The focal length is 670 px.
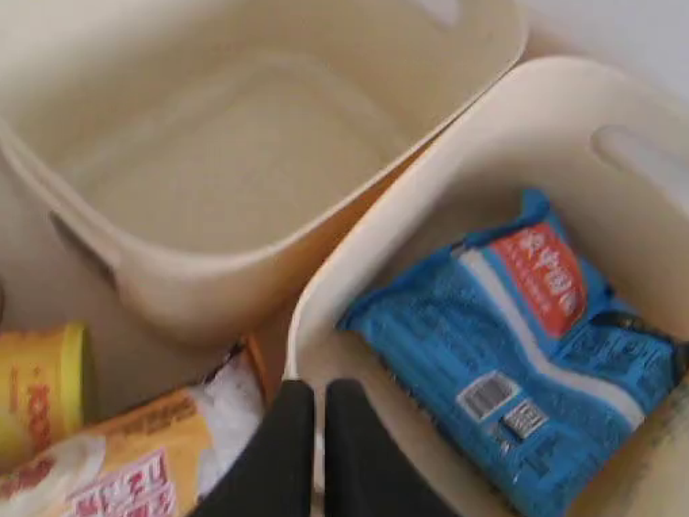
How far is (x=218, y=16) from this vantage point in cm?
41.6

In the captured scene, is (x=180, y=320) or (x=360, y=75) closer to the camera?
(x=180, y=320)

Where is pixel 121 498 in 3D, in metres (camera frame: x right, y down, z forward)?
(-0.086, 0.093, 0.260)

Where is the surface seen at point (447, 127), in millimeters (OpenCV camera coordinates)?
(45, -57, 289)

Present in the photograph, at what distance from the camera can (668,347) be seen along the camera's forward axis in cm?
33.6

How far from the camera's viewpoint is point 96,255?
30.1 cm

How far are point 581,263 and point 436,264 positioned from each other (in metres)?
0.080

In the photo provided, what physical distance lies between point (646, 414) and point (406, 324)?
0.121m

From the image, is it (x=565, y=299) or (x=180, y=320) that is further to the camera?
(x=565, y=299)

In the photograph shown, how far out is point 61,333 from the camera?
29.7 centimetres

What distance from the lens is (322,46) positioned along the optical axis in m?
0.459

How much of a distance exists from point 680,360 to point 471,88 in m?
0.179

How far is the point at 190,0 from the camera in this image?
386mm

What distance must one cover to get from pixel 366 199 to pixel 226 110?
20.7 cm

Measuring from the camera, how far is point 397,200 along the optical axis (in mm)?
269

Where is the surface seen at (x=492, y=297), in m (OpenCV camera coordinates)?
(0.077, 0.020, 0.351)

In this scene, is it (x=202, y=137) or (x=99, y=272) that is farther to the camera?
(x=202, y=137)

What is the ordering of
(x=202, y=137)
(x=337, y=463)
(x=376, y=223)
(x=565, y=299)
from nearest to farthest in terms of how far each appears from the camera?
(x=337, y=463) → (x=376, y=223) → (x=565, y=299) → (x=202, y=137)

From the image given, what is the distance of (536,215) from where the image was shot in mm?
381

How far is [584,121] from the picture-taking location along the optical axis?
1.148ft

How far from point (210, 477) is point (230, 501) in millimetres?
210

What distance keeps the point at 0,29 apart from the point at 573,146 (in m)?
0.291

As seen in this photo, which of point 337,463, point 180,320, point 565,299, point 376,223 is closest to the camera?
point 337,463
